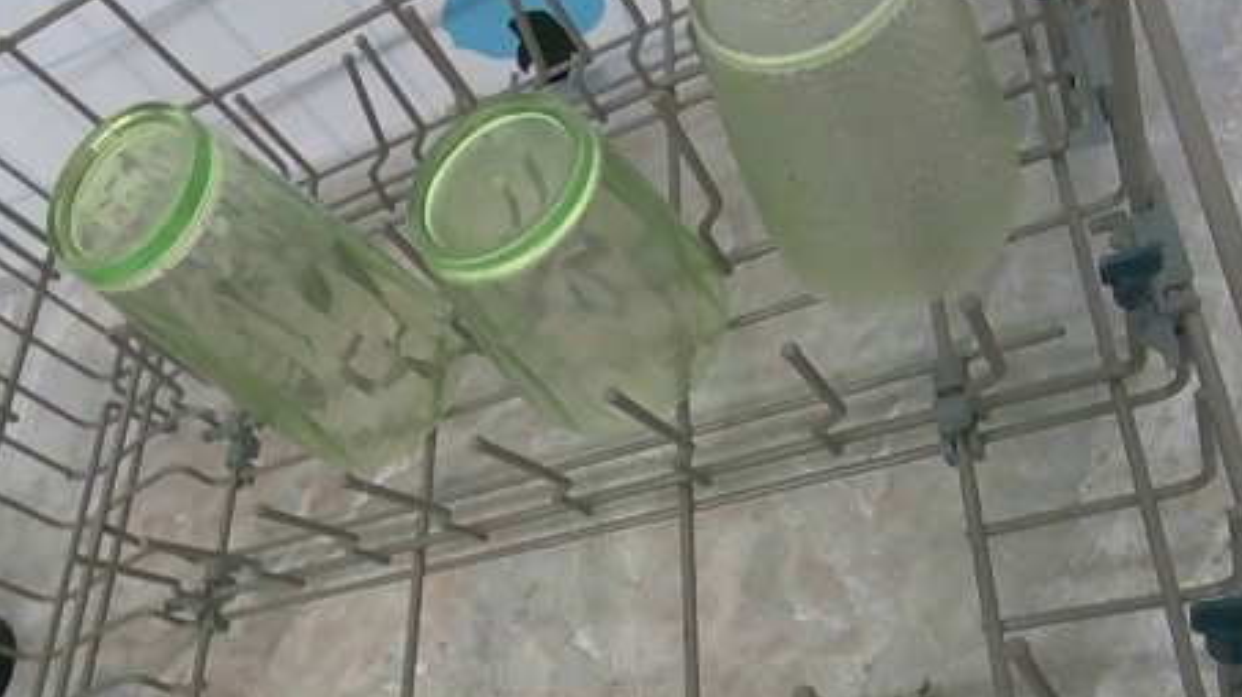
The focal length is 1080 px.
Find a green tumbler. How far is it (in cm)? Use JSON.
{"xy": [226, 264], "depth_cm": 32.7}
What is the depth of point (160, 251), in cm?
31.5
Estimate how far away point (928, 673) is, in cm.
32.6
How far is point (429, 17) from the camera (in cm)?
55.5
